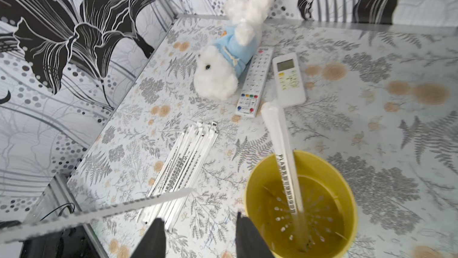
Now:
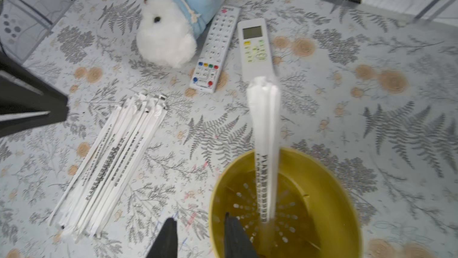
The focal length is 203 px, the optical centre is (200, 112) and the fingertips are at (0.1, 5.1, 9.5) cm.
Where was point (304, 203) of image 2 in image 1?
[335, 205]
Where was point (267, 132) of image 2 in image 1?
[279, 142]
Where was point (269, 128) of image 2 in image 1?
[280, 138]
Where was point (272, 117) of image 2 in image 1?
[280, 130]
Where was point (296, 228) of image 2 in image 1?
[331, 228]
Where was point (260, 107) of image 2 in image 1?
[270, 124]
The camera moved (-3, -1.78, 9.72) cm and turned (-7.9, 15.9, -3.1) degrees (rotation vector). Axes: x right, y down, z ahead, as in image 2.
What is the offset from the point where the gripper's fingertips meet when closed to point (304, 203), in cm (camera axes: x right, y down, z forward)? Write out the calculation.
In image 1: (335, 205)
Lens distortion: small
Without the rotation = (335, 205) rotated by (7.9, -15.9, 3.1) degrees = (257, 169)
Shift in x = 257 - 304 = -47 px
Pixels from centre = 257 - 200 = 57 px
Depth = (focal length · move right - pixels from centre · move ahead) / shift = (203 · (-3) - 57 · 9.72) / (-47) = (-609 - 554.04) / (-47) = -1163.04 / (-47) = 24.7 cm
Right of the camera ≈ 12.6 cm
Down from the camera ≈ 10.3 cm
From the fingertips = (right, down, depth) - fingertips = (12.6, 10.3, 24.7) - (0.1, 5.1, 9.5) = (12.5, 5.2, 15.2) cm
Between the fingers? no
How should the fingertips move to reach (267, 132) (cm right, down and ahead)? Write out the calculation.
In image 1: (279, 142)
Lens distortion: small
Without the rotation = (279, 142) rotated by (7.9, -15.9, 3.1) degrees = (218, 115)
Shift in x = 218 - 267 = -49 px
Pixels from centre = 218 - 200 = 18 px
Depth = (focal length · move right - pixels from centre · move ahead) / shift = (203 · (-3) - 18 · 9.72) / (-49) = (-609 - 174.96) / (-49) = -783.96 / (-49) = 16.0 cm
Right of the camera ≈ 5.2 cm
Down from the camera ≈ 1.4 cm
From the fingertips = (right, down, depth) - fingertips = (5.2, 1.4, 16.0) - (0.1, 5.1, 9.5) = (5.1, -3.7, 6.5) cm
Between the fingers? no
